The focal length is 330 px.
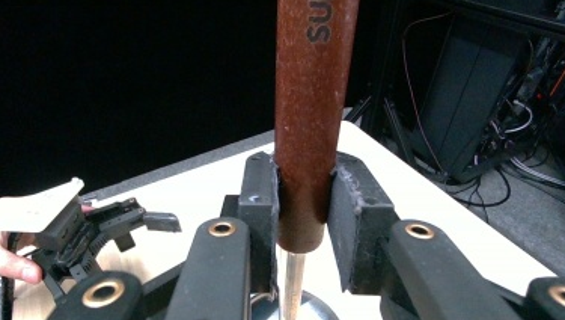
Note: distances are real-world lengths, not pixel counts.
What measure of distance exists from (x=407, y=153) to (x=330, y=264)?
3.601ft

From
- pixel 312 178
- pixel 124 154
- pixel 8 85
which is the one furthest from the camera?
pixel 124 154

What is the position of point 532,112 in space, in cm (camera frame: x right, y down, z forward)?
(105.5, -20.1, 141.5)

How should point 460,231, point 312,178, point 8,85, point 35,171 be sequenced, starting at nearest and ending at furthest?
point 312,178 < point 460,231 < point 8,85 < point 35,171

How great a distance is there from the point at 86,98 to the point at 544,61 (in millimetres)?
1713

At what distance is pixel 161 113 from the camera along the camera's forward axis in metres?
1.03

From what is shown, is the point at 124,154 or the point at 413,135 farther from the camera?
the point at 413,135

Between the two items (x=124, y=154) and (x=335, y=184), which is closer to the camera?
(x=335, y=184)

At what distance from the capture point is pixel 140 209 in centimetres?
34.8

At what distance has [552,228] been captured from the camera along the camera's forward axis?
1.31 meters

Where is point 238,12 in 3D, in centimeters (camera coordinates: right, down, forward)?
(-13.5, -45.2, 98.8)

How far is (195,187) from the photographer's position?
0.52 meters

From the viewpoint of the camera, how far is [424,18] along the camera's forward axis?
123.7 cm

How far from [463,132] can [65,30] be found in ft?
4.49

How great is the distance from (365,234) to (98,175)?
1129 millimetres

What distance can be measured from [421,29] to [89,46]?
1.15 m

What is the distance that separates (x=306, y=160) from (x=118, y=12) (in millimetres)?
932

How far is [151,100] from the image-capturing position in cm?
98.5

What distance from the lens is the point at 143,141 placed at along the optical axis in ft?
3.43

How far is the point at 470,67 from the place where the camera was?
1.18 metres

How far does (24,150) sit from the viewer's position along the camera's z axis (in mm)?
862

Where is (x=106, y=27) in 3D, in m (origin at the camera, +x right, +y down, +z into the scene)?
(-0.460, -0.344, 0.822)

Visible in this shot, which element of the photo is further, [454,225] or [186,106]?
[186,106]
